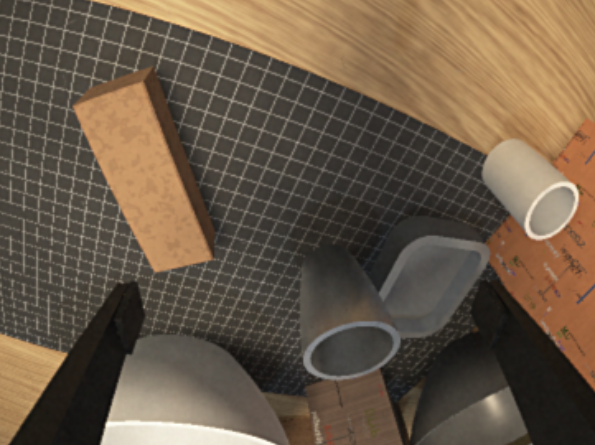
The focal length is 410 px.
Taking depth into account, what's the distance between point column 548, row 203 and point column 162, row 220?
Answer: Around 7 inches
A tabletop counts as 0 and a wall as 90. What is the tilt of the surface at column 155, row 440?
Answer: Around 65 degrees
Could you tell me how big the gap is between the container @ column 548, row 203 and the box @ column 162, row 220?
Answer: Around 6 inches
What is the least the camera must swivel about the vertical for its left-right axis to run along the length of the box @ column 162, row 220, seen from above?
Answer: Around 79 degrees
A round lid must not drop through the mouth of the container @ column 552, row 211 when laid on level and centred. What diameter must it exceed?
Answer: Around 1 inch
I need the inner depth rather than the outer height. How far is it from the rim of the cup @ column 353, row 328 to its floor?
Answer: Around 2 inches
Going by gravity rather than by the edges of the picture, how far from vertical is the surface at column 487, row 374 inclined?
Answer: Around 22 degrees
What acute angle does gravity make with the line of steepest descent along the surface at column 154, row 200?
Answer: Around 90 degrees
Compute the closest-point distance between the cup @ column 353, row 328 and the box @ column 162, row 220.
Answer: Around 2 inches
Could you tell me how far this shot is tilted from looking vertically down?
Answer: Around 37 degrees
